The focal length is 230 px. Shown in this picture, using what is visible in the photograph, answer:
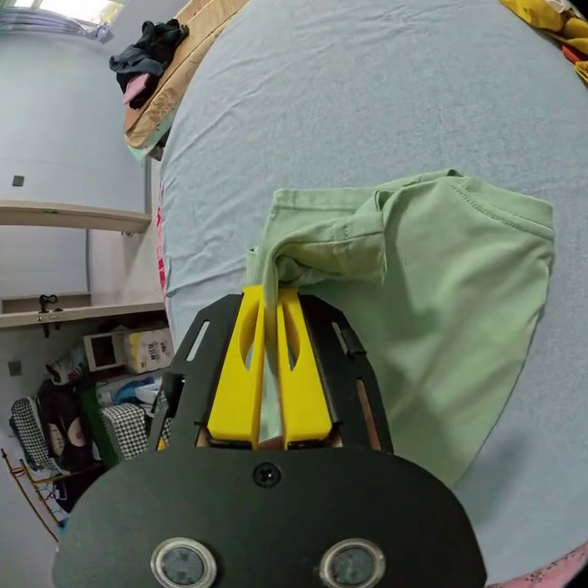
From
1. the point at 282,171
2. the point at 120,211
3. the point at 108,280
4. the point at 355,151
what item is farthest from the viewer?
the point at 108,280

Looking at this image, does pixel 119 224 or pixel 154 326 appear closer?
pixel 154 326

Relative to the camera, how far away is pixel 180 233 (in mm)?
396

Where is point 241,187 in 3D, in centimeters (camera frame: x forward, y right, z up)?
(29.8, -7.0, 14.8)

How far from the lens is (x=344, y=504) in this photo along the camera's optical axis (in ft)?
0.13

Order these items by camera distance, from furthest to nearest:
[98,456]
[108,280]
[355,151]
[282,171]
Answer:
[108,280] > [98,456] > [282,171] > [355,151]

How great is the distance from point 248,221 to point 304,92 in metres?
0.20

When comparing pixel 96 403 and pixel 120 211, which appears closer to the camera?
pixel 96 403

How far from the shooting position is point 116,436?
2.664 feet

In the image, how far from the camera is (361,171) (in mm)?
208

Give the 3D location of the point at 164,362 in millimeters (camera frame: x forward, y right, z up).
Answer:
(1537, -967, -512)

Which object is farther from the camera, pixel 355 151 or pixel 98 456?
pixel 98 456

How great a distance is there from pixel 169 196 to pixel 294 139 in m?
0.32

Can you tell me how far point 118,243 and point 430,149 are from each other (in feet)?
11.85

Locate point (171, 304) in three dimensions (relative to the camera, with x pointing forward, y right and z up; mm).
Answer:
(431, -248, -20)

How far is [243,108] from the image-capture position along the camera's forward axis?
0.30 meters

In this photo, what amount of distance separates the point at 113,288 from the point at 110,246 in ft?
1.99

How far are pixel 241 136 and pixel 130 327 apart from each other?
1.76 meters

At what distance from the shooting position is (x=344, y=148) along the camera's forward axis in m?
0.21

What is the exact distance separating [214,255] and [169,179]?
262 millimetres

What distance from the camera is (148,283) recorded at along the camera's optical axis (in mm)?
2245

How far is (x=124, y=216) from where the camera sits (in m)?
1.93

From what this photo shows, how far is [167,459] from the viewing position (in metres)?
0.04
